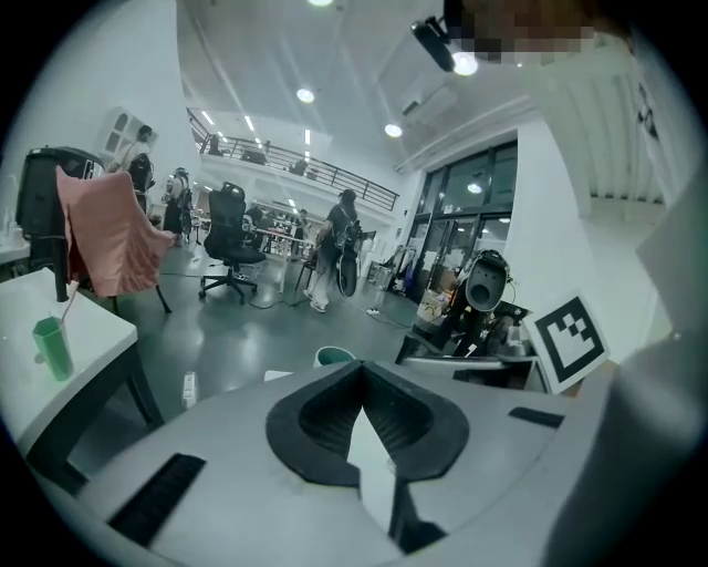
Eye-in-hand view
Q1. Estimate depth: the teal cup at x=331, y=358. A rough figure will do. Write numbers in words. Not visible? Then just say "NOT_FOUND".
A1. One foot

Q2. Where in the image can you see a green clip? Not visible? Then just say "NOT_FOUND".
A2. NOT_FOUND

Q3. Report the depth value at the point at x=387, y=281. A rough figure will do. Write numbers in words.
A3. Sixteen feet

